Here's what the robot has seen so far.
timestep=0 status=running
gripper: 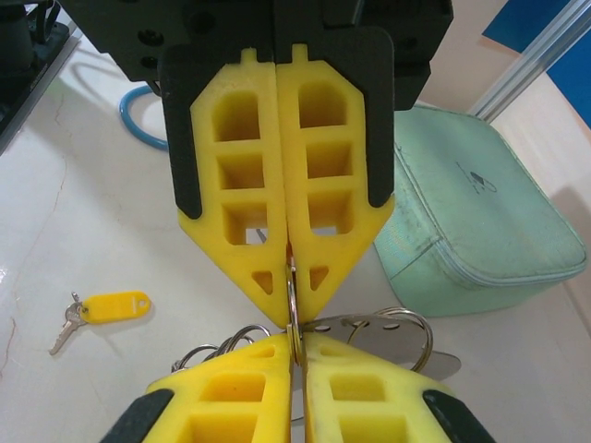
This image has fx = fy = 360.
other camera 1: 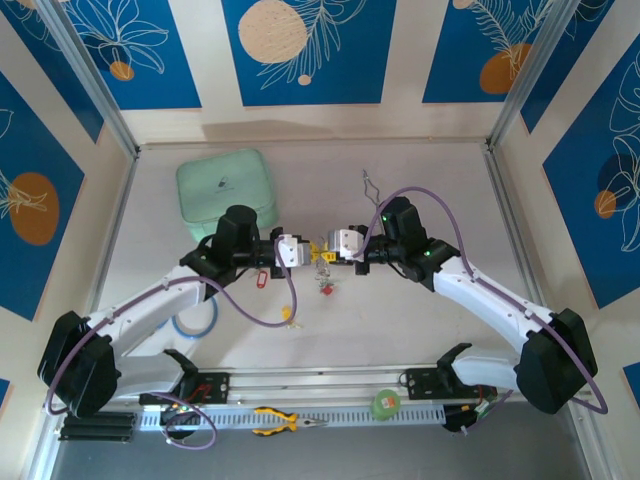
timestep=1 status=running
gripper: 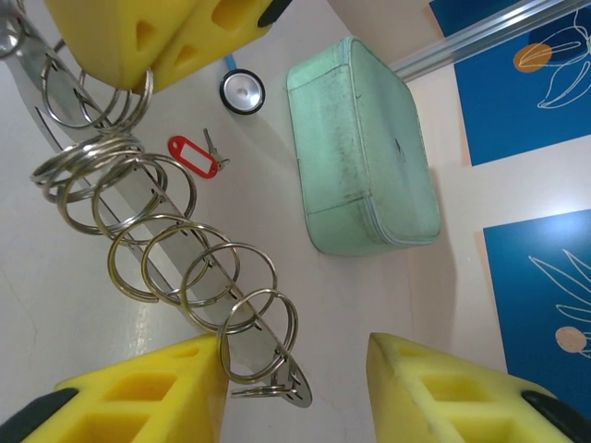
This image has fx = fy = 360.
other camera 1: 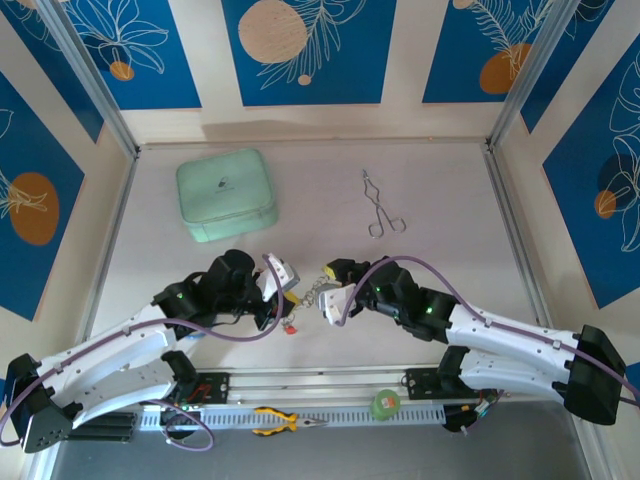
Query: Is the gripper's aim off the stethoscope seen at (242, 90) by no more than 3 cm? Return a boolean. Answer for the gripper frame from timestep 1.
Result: false
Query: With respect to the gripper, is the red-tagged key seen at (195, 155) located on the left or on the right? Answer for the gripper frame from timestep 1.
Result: left
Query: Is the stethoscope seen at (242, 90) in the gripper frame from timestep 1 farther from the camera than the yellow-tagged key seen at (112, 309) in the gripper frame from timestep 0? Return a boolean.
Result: true
